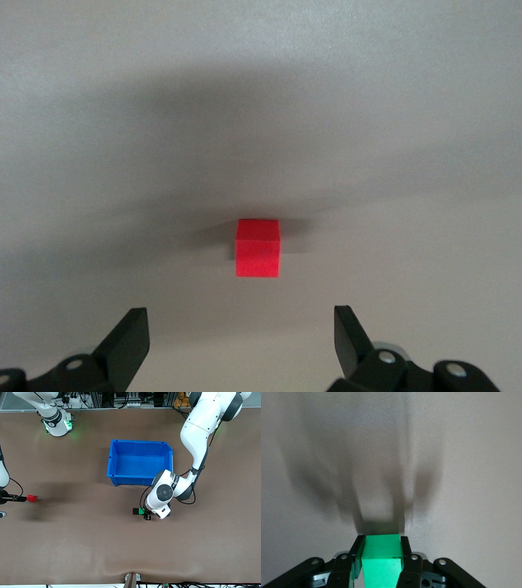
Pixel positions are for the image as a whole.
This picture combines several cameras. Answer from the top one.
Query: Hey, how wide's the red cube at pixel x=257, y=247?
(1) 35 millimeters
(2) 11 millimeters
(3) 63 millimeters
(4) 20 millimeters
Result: 1
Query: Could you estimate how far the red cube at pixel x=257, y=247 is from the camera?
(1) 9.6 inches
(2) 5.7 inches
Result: 1
